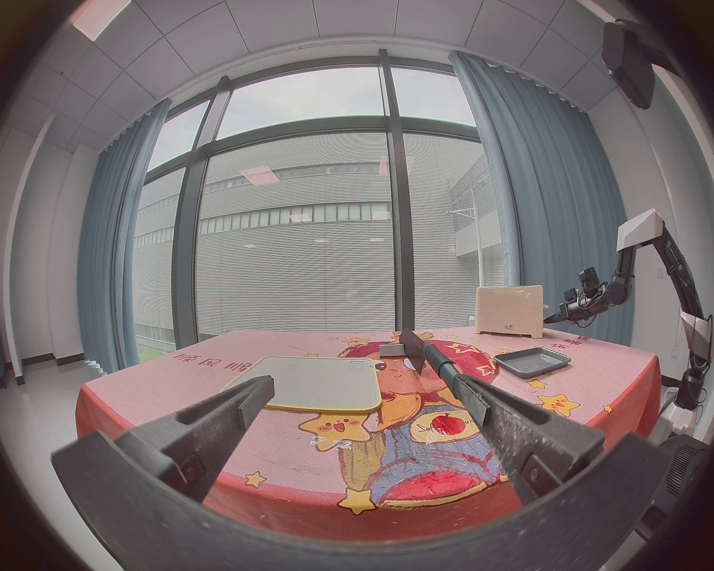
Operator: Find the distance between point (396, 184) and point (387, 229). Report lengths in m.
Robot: I get 0.256 meters.
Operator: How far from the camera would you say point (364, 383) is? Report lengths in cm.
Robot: Roughly 30.1 centimeters from the viewpoint.
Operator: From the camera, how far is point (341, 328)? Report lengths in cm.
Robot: That's 109.6 centimeters.
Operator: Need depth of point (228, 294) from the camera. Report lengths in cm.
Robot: I'd say 111.6 centimeters.
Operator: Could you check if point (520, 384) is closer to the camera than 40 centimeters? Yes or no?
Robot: yes
